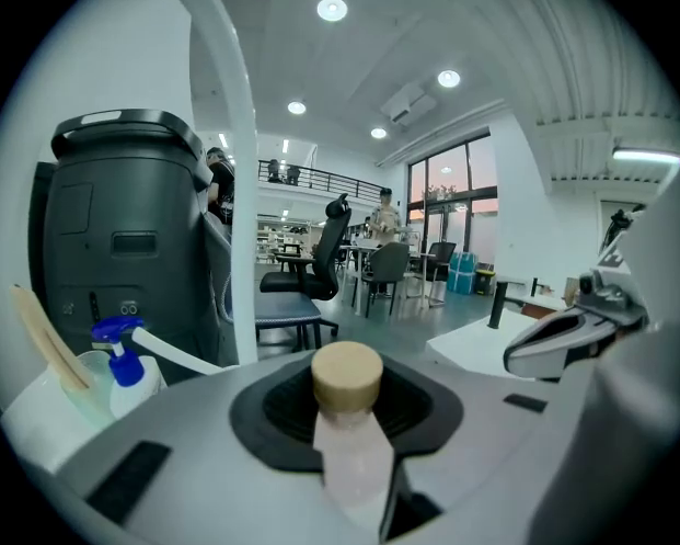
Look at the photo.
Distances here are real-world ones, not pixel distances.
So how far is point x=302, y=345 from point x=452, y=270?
3.66 metres
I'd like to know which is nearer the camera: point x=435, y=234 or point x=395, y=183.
Point x=435, y=234
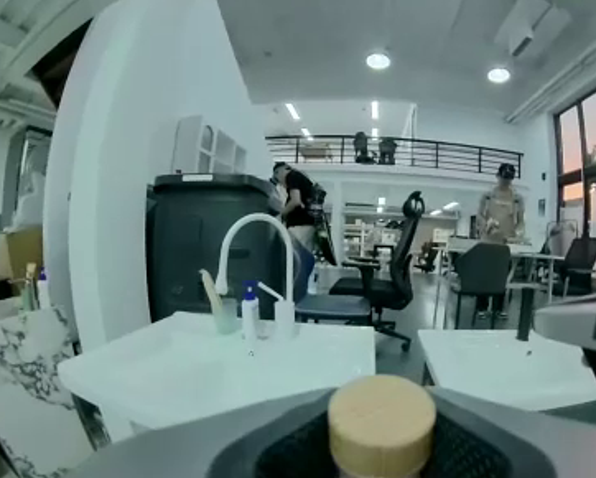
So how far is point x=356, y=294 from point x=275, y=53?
5.69 metres
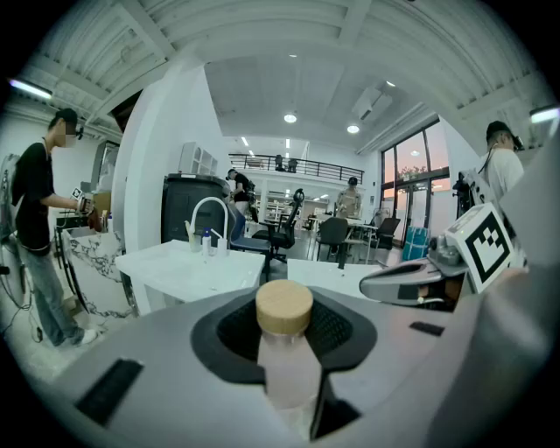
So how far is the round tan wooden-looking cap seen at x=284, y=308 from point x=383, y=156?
7.28 metres
